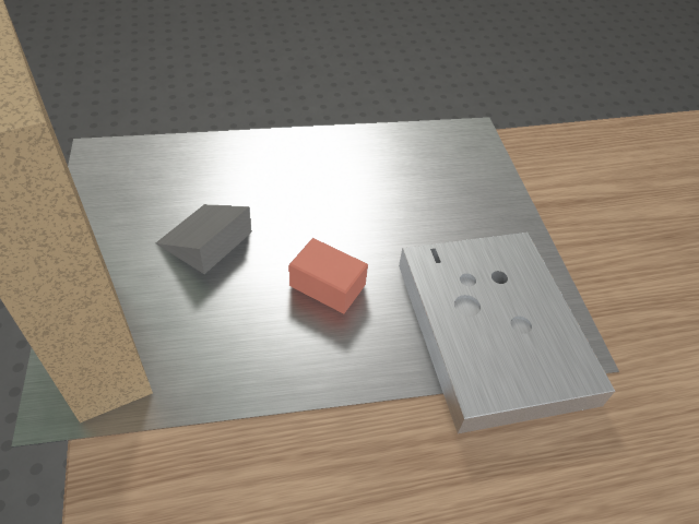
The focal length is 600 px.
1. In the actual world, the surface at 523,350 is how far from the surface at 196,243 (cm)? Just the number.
25.6
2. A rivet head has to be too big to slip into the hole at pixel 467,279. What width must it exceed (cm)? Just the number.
1.3
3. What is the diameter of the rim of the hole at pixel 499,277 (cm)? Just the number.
1.3
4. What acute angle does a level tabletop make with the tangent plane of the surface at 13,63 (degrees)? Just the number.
0
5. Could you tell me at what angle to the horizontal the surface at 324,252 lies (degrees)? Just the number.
0
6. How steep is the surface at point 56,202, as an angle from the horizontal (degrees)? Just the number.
90
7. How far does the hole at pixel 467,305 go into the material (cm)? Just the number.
0.4
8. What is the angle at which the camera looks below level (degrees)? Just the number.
50
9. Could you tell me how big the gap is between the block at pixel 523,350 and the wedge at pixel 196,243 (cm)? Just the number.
12.7
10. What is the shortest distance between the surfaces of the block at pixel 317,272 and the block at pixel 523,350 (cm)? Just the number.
3.2
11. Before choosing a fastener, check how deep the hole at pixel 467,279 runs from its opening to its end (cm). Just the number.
0.4
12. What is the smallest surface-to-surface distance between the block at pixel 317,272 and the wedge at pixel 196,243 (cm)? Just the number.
5.9
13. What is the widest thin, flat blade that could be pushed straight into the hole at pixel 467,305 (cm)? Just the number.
2.0
